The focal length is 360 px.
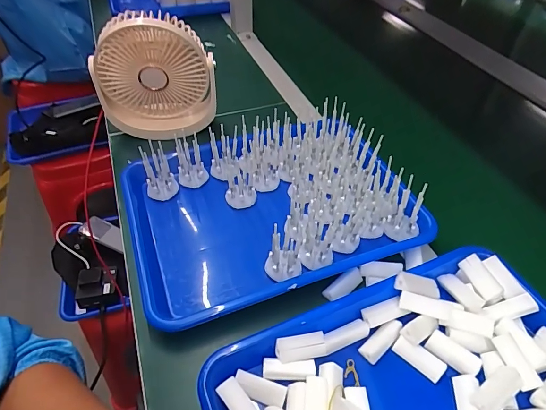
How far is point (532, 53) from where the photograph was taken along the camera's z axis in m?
1.223

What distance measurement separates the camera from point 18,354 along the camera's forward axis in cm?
32.0

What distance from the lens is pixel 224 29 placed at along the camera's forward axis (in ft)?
2.549

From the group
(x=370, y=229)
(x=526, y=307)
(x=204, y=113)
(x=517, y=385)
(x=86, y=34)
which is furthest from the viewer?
(x=86, y=34)

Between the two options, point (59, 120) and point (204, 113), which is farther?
point (59, 120)

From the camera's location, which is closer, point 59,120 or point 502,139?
point 59,120

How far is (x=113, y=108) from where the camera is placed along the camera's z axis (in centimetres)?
52.2

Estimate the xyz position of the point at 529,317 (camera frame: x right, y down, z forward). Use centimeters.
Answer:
(24.4, 10.7, 34.5)

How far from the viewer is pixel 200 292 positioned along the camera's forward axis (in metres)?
0.380

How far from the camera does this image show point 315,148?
0.494 m

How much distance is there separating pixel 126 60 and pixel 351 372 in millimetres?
448

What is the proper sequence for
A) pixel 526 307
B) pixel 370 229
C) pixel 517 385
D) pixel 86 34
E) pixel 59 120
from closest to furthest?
pixel 517 385, pixel 526 307, pixel 370 229, pixel 59 120, pixel 86 34

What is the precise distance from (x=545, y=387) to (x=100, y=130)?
0.921 metres

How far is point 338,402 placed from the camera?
0.289 metres

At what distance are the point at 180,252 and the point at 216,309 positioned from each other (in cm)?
9.5

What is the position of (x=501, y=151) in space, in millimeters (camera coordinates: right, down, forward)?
(1077, -253, 1708)

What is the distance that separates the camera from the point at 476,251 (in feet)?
1.267

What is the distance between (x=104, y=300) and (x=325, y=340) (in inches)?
20.50

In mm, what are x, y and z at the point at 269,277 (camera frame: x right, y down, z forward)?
(-3, 77, 388)

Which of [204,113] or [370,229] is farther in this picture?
[204,113]

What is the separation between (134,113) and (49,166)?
0.491 meters

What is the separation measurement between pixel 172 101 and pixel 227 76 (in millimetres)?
249

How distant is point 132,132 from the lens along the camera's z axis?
21.19 inches
